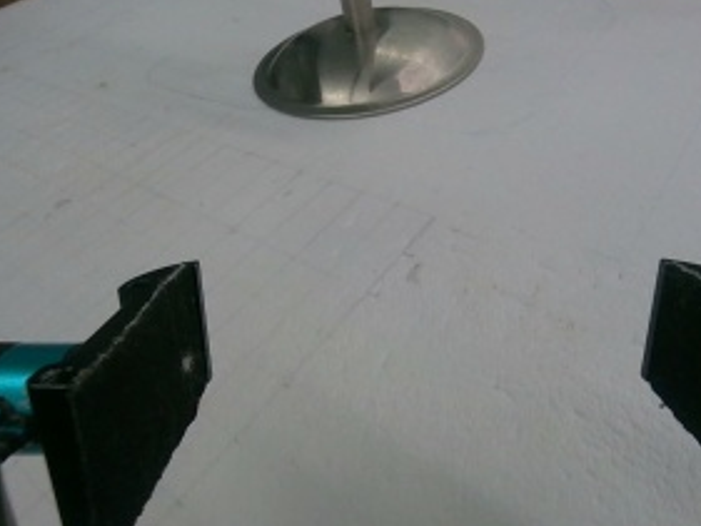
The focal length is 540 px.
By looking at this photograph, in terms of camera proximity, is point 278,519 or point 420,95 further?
point 420,95

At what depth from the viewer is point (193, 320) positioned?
0.314ft

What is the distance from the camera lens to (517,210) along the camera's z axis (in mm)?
220

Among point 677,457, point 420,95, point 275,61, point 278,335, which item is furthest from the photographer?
point 275,61

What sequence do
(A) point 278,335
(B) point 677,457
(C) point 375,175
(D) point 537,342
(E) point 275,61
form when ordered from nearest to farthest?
(B) point 677,457, (D) point 537,342, (A) point 278,335, (C) point 375,175, (E) point 275,61

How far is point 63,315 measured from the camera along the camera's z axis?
0.747 ft

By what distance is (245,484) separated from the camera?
15.9 centimetres

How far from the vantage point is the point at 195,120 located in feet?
1.076

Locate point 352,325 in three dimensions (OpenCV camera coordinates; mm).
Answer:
(1, 22, 194)

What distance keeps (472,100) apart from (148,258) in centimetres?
18.1

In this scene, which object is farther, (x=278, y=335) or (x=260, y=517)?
(x=278, y=335)

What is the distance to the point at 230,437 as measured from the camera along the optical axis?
17.1cm

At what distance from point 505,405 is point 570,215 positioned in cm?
9.0

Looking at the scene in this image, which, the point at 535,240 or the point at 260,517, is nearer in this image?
the point at 260,517

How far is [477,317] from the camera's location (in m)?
0.185

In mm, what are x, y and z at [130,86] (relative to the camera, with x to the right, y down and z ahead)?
(-153, -124, 385)

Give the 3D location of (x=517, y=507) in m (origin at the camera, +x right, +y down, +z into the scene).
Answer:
(0.044, 0.064, 0.140)

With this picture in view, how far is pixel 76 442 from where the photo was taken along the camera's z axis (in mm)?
63

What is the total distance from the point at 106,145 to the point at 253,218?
0.448ft

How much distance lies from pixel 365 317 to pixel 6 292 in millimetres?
166

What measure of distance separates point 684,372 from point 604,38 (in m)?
0.283

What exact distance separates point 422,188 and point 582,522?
0.149 m

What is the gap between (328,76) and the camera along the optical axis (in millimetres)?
324
